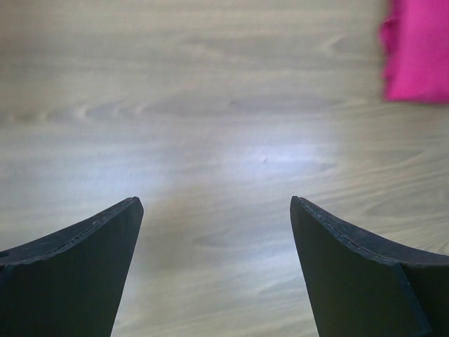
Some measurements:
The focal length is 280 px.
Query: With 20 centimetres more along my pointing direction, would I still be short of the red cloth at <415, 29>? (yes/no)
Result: yes
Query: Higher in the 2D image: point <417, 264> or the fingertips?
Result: the fingertips
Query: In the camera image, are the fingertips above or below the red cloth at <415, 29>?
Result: below
